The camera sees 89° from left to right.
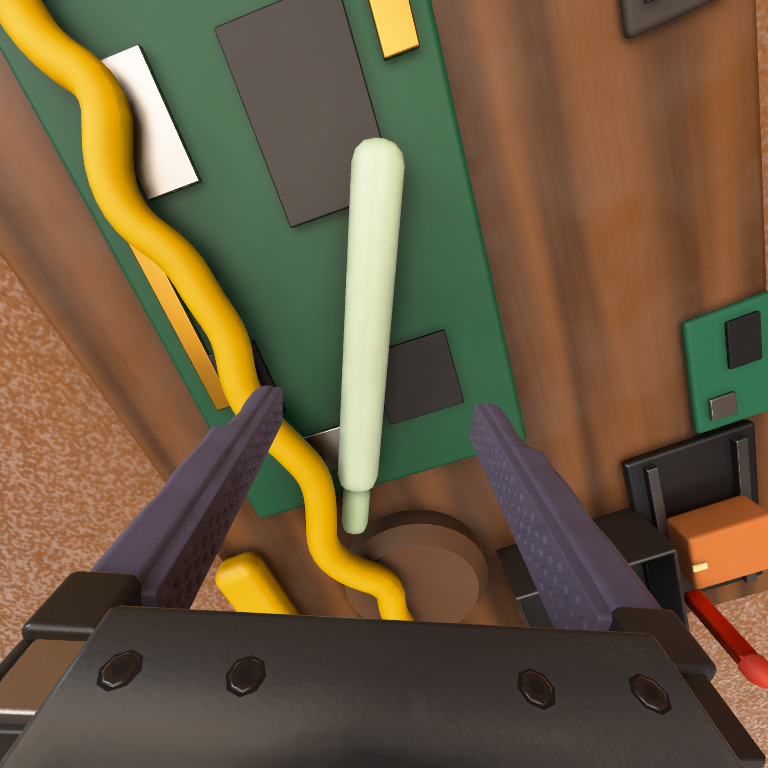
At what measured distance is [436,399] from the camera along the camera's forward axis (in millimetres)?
248

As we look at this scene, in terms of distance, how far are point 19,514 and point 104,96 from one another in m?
0.303

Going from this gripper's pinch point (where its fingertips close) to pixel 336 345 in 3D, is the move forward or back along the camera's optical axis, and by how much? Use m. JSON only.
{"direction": "forward", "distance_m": 0.070}

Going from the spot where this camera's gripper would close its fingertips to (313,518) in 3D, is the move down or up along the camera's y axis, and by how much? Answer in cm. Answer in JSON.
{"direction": "down", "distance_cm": 7.1}

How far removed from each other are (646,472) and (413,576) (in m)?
0.179

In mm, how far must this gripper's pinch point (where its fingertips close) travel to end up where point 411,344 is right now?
78

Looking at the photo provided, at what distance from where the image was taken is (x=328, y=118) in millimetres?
192

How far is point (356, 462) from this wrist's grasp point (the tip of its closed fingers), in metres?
0.080

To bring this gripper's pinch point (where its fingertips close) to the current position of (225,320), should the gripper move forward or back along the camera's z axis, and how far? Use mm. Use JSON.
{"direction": "forward", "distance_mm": 37}

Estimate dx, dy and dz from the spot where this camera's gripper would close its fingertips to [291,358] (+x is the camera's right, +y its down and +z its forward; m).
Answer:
(-0.054, -0.028, 0.072)

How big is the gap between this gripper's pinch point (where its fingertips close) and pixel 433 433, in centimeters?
10.2

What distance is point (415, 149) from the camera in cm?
20.2

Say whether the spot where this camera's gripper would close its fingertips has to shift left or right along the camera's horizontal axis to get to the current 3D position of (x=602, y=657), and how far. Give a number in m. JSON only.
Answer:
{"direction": "right", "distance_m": 0.033}

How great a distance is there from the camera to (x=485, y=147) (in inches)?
8.24

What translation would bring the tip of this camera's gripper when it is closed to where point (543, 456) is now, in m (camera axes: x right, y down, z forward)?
(0.054, 0.011, -0.040)

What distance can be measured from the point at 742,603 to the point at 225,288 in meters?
0.506

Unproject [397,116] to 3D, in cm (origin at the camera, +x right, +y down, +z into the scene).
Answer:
(0.7, -13.4, 19.6)

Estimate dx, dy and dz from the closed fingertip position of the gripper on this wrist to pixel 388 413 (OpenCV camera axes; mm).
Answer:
(5, 7, 83)

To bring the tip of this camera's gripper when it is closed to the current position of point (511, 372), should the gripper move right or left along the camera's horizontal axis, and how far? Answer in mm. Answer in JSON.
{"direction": "right", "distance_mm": 83}

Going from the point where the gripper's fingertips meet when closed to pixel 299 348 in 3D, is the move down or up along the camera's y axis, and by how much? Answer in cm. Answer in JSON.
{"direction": "up", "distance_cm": 3.4}
